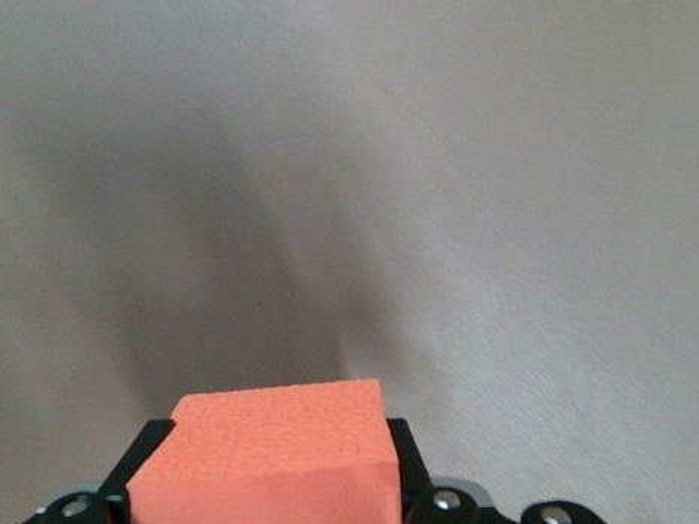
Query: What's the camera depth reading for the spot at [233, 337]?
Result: 21.5 cm.
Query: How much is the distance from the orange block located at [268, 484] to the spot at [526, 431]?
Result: 12.1 cm.
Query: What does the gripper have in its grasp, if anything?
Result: An orange-pink block
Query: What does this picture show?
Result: It shows a coral-coloured block between the black jaws of a gripper, against a plain grey surface with a blurry shadow.
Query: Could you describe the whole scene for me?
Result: An orange-pink block with a lightly textured surface sits at the bottom of the view, between the black parts of a gripper with metal screws. Behind it is a plain grey surface with a soft, blurry shadow on it. Nothing else stands out in view.
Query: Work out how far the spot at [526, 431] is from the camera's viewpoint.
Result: 21.5 cm.
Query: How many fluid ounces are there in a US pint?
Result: There are 16 US fluid ounces in a US pint.
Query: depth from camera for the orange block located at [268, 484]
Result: 12.6 cm.
